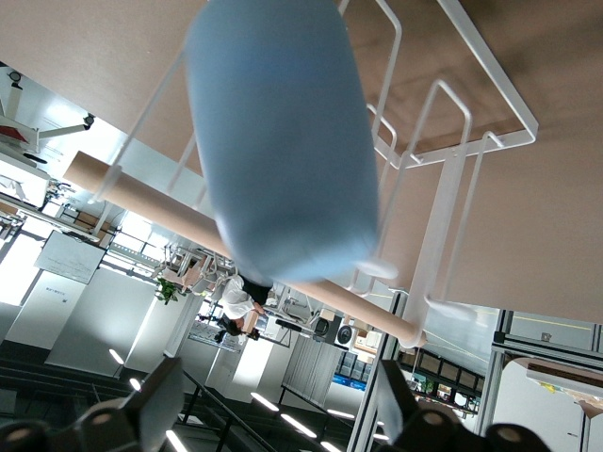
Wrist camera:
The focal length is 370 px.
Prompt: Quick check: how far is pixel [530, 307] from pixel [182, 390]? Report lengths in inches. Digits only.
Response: 29.0

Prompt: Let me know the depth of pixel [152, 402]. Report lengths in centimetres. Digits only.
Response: 11.9

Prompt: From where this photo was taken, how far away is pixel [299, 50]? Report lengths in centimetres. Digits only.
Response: 12.3

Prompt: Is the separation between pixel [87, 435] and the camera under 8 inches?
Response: yes

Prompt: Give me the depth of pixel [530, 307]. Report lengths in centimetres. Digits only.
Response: 69.7

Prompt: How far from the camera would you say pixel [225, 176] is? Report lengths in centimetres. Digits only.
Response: 12.5

